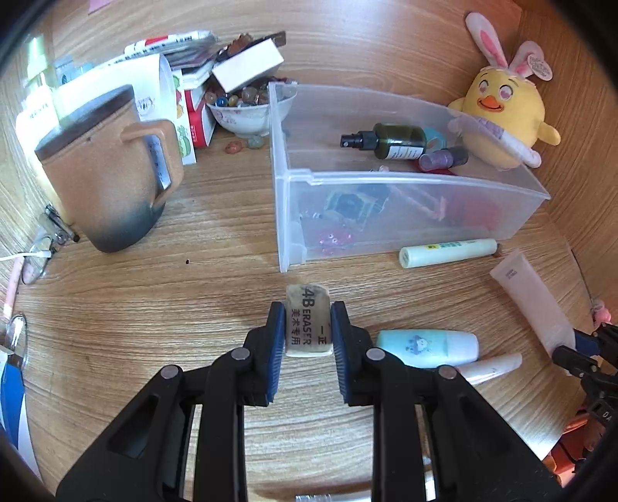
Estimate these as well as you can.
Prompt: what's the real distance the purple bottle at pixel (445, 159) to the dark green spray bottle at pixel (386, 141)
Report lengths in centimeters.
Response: 7.7 cm.

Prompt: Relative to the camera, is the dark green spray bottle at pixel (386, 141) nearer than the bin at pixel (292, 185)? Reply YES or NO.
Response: NO.

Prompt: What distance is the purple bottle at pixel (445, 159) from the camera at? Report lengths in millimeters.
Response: 227 mm.

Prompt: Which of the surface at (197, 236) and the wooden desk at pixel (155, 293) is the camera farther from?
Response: The surface at (197, 236).

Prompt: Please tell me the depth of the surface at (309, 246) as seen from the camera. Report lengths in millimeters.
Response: 146 mm.

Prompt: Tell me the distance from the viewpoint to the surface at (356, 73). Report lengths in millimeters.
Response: 275 mm.

